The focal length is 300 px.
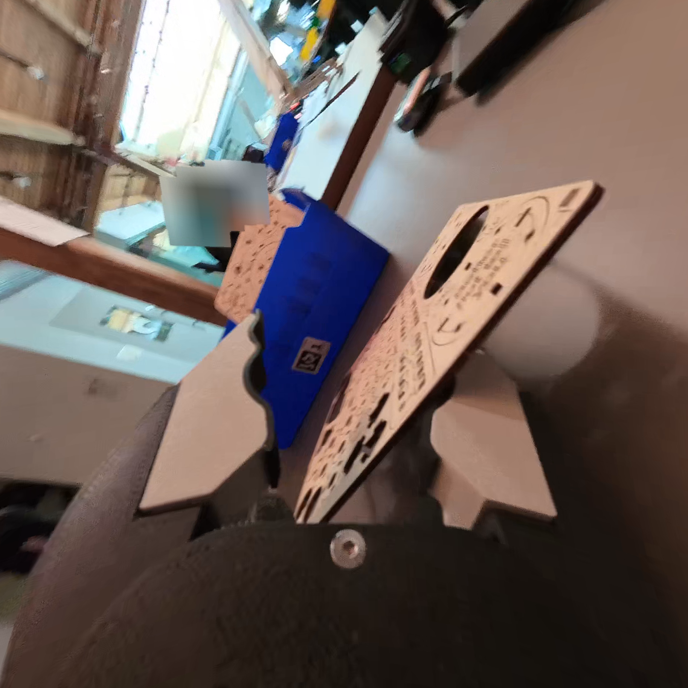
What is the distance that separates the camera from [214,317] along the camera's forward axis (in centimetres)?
176.2

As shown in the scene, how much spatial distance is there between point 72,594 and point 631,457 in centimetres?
15.2

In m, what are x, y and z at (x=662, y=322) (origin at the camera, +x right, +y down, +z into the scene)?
(0.115, -0.008, 0.106)

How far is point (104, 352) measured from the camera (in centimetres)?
378.3

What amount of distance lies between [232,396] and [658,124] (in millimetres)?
204

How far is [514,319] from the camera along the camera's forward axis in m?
0.16

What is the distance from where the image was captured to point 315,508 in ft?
0.40

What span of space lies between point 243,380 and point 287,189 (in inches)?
12.57

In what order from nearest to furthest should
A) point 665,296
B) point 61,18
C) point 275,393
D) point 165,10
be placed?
point 665,296
point 275,393
point 61,18
point 165,10

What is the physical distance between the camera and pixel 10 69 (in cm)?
332.6

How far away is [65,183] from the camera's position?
4.75m

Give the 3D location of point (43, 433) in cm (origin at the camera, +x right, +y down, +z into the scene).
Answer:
(-351.7, 103.8, 365.8)

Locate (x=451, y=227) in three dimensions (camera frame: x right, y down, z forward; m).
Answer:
(0.055, -0.060, 0.153)

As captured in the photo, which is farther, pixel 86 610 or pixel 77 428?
pixel 77 428

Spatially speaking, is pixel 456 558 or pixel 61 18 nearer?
pixel 456 558

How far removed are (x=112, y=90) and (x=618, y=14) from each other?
6485mm

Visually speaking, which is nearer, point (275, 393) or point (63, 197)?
point (275, 393)

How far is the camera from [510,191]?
0.19 m

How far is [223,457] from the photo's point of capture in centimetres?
7.0

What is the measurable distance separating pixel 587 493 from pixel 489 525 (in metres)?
0.02

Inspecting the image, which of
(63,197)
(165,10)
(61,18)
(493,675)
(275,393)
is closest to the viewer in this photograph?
(493,675)

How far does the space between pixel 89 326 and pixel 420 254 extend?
499.8 centimetres

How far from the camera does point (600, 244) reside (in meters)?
0.13
